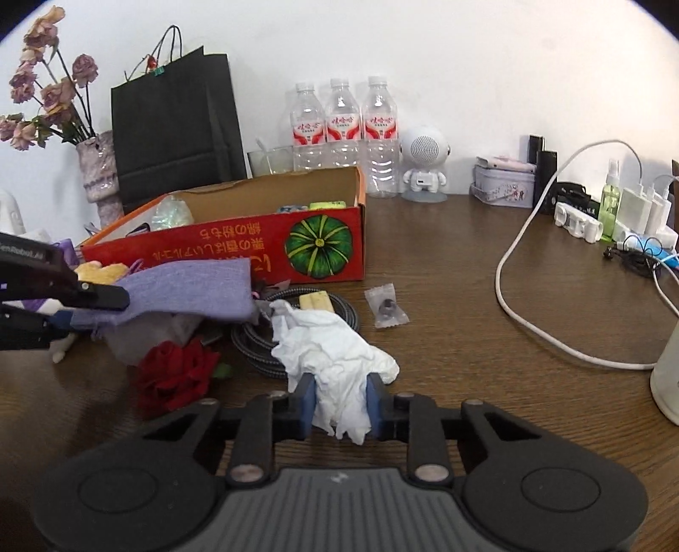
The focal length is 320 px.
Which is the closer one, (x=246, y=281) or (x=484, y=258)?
(x=246, y=281)

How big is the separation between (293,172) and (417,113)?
0.262 meters

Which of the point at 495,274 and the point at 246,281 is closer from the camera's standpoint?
the point at 246,281

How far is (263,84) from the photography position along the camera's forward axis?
1.571 ft

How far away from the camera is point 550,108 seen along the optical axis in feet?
1.386

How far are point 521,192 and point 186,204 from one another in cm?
57.7

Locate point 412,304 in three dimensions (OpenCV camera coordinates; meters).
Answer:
(0.057, -0.001, 0.250)

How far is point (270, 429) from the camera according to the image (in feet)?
0.245

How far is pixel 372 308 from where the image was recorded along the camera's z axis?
0.800ft

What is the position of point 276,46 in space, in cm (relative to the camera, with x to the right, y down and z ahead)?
(-12.0, -48.5, 43.3)

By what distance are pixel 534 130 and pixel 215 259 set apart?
60.2 centimetres

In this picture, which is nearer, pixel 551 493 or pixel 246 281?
pixel 551 493

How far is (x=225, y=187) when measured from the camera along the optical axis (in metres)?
0.450

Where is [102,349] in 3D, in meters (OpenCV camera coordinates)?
(-0.216, 0.039, 0.226)

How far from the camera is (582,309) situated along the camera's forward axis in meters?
0.223

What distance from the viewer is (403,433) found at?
3.53 inches

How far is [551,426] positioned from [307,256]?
22.4 cm

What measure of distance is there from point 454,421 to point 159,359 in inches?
6.26

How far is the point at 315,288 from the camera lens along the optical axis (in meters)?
0.251

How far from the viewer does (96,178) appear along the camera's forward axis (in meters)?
0.482

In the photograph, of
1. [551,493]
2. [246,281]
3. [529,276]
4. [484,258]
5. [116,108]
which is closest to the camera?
[551,493]

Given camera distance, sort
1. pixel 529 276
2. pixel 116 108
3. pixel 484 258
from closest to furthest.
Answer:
pixel 529 276 < pixel 484 258 < pixel 116 108

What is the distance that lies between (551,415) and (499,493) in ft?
0.449
